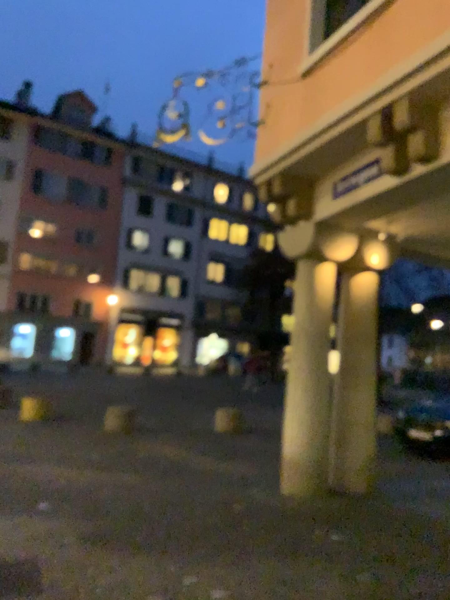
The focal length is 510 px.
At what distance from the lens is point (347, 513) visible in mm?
4926

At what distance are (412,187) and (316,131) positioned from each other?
43.7 inches

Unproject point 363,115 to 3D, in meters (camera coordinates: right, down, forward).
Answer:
(1.15, -1.47, 4.21)

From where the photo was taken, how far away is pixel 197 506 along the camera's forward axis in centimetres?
454

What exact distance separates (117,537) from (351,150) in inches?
151

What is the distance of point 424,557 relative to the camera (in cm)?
387

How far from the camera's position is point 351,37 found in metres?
4.59

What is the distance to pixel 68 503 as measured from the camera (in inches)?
173

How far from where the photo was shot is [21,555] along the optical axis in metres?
3.33

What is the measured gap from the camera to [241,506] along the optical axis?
4.69 m

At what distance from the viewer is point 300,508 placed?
4891 mm

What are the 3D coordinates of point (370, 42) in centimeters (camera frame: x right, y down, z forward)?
(124, -213, 433)

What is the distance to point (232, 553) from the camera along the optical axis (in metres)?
3.54

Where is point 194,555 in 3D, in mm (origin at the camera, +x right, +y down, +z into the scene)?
(-199, 1764, 3441)
